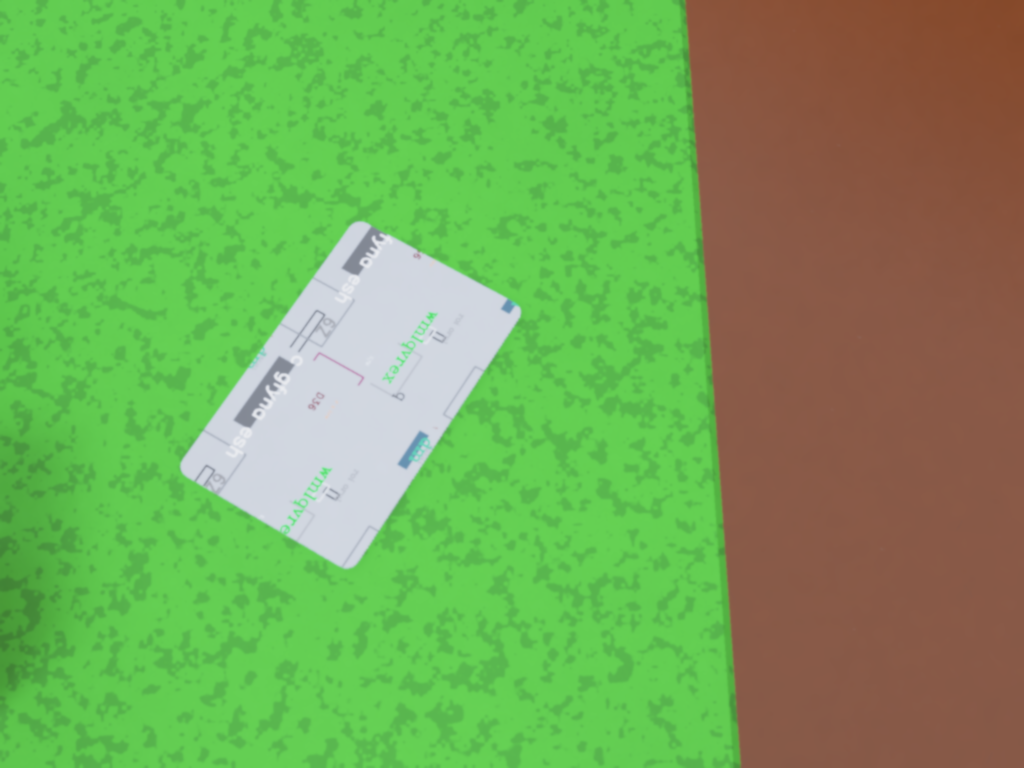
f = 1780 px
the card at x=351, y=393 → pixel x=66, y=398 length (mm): 75
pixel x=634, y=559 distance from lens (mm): 452
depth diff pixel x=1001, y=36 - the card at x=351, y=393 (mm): 1014
